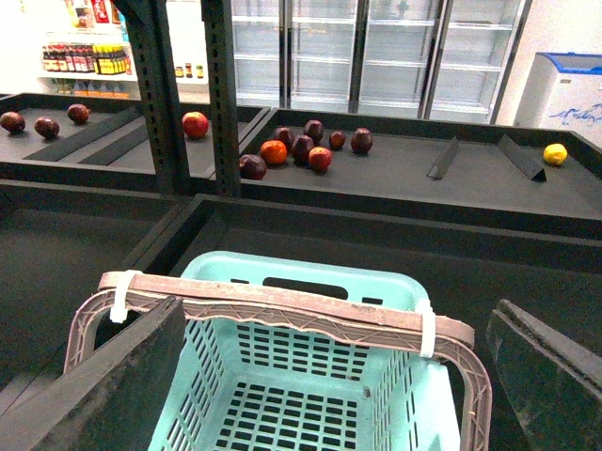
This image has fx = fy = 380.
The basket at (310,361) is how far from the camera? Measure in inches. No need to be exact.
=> I'd estimate 21 in.
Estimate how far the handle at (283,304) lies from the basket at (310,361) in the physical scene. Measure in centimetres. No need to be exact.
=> Just about 29 cm.
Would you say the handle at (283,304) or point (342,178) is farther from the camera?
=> Point (342,178) lies farther out.
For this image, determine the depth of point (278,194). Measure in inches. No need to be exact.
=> The camera is 38 in from point (278,194).
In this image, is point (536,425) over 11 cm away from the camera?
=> no
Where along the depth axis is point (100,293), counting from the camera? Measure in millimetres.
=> Close to 286 mm.
